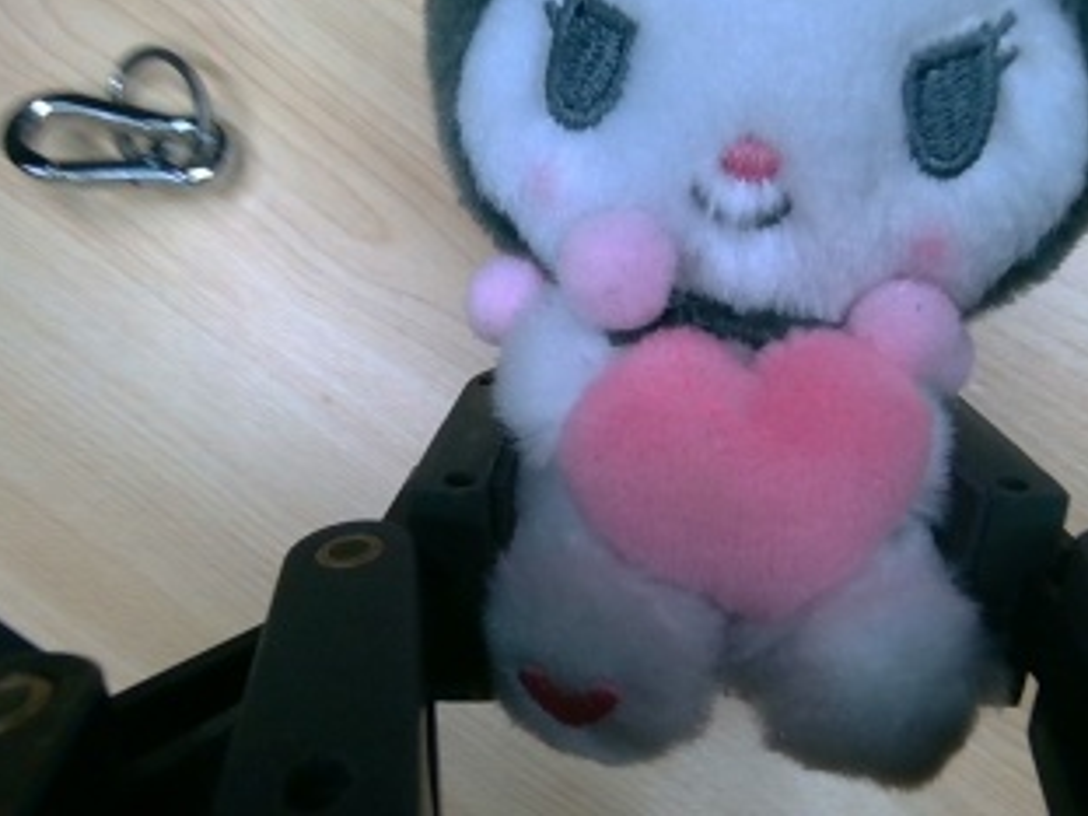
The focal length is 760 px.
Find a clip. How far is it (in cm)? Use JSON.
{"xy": [173, 145], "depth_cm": 17.3}
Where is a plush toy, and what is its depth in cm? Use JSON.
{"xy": [781, 162], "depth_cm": 6.9}
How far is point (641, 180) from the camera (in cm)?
7.2
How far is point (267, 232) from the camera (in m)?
0.180
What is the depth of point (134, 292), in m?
0.183
